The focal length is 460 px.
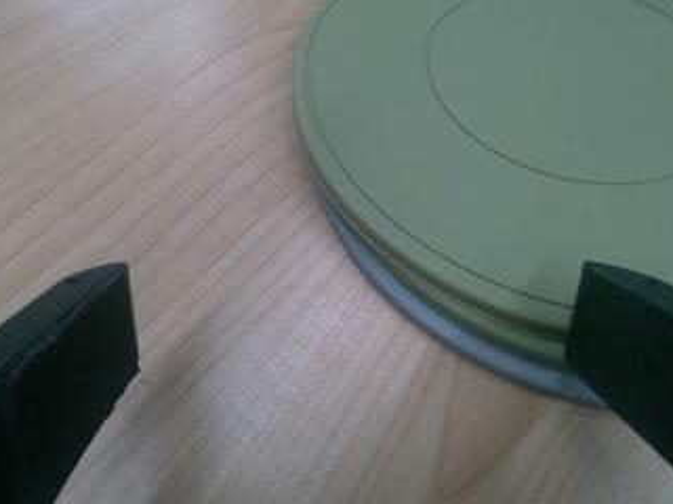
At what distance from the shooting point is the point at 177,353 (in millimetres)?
108

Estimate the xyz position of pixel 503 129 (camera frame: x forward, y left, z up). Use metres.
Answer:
(0.114, -0.040, 0.030)

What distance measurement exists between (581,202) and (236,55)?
0.12 meters

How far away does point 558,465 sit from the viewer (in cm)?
10.0

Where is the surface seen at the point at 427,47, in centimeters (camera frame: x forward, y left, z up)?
(13.5, -2.6, 6.0)

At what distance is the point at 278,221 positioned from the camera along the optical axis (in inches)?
5.01

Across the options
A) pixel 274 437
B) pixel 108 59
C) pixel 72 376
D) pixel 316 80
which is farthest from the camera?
pixel 108 59

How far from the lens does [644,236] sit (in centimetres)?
10.0

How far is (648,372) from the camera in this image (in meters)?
0.07

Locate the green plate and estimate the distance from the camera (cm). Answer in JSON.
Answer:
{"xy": [531, 137], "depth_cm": 11.2}

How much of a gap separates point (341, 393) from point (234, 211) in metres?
0.06

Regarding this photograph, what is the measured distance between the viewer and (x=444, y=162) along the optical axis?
4.23 inches

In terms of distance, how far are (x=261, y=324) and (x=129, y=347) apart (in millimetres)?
37

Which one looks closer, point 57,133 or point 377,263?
point 377,263

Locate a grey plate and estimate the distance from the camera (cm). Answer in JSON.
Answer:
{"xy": [444, 324], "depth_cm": 11.0}

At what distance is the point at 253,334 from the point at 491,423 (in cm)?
5.8

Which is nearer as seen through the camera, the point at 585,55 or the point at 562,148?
the point at 562,148

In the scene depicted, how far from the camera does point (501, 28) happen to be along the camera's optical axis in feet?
0.46

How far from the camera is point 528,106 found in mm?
119
